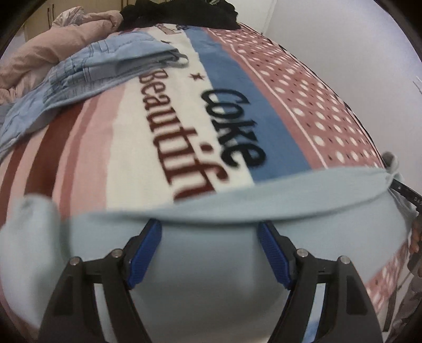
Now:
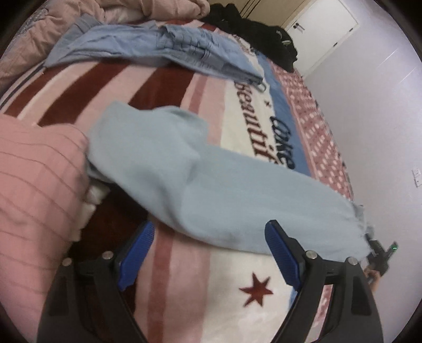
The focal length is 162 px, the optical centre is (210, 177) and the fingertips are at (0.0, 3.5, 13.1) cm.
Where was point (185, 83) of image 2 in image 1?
[70, 126]
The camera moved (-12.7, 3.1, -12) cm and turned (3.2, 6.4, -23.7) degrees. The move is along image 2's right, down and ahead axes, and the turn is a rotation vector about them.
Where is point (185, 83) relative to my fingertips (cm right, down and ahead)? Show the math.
Same point in image 1: (70, 126)
Lens distortion: too large to triangulate
Estimated depth ≈ 26.5 cm
Right of the camera ≈ -4.7 cm
Down from the camera ≈ -17.6 cm
Offset = (right, down, depth) - fingertips = (-4.7, -17.6, 26.5) - (0.0, 3.5, 13.1) = (-4.7, -21.1, 13.4) cm
Would the fingertips close on that exact spot? no
